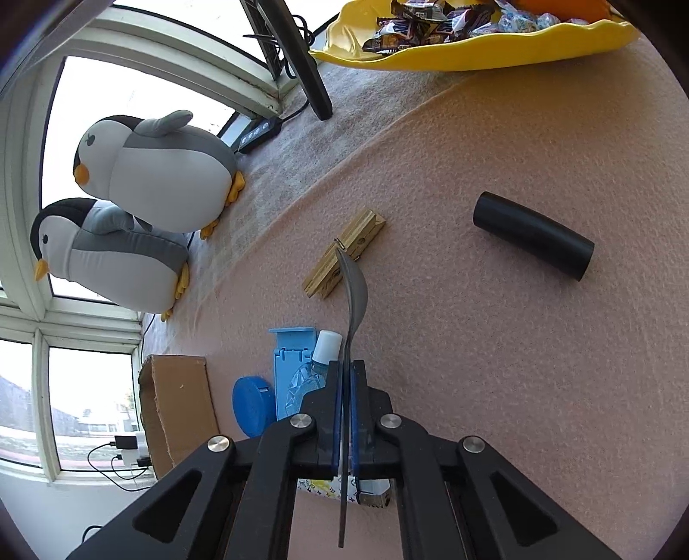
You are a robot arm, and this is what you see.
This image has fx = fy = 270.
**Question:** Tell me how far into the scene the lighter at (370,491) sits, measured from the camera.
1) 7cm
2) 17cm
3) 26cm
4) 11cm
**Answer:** 4

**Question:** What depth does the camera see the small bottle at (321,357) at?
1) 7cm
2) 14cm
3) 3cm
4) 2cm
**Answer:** 2

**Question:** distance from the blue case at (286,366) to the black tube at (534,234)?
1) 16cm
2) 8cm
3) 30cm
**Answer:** 1

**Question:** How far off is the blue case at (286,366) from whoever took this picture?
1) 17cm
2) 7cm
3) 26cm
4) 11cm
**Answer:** 1

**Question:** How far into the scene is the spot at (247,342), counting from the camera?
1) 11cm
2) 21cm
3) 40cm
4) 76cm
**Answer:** 2

